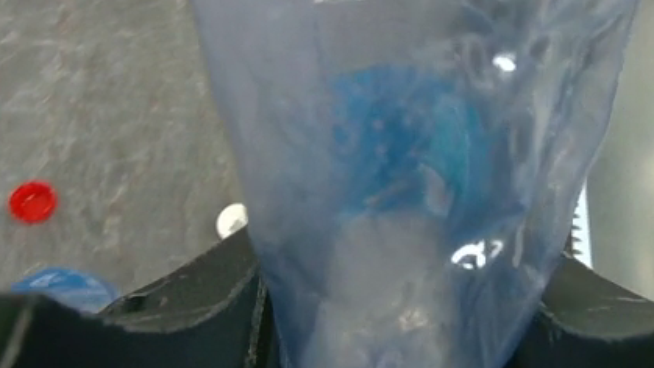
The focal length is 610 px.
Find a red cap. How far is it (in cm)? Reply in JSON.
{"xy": [33, 200], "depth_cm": 45.4}
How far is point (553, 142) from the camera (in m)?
0.075
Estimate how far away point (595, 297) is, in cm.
7.8
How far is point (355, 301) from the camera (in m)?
0.073
